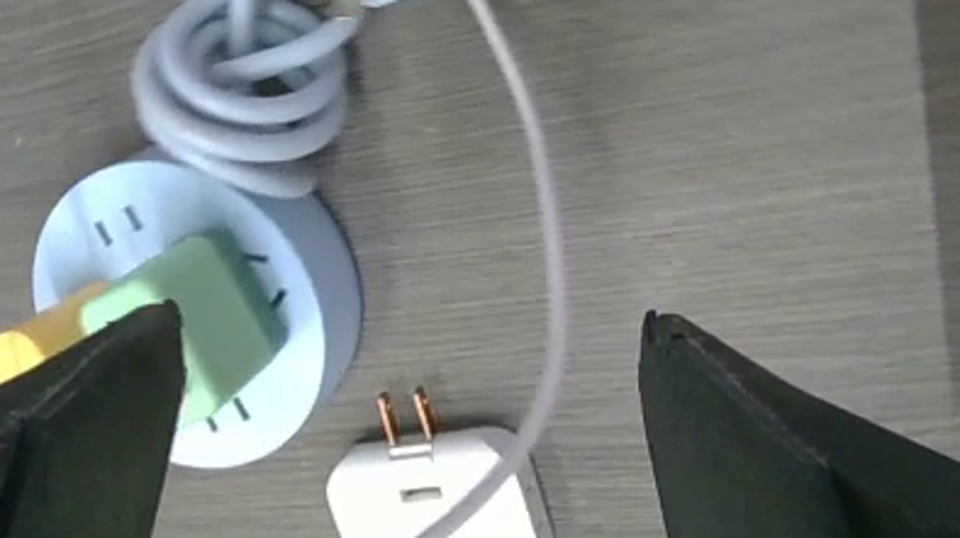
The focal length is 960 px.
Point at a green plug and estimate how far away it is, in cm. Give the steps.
Location: (232, 329)
Edges: (145, 264), (233, 396)
Apparent size = sqrt((233 - 145)^2 + (396 - 264)^2) = 159 px
Real size: about 4.2 cm
Distance from the camera = focal length * real size / apparent size = 960 * 4.2 / 159 = 25.4 cm
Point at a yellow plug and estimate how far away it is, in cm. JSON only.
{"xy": [42, 329], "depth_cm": 25.1}
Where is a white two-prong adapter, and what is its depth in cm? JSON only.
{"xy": [388, 488], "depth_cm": 29.8}
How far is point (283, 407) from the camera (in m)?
0.284
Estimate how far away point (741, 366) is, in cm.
11.7
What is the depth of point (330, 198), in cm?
29.2
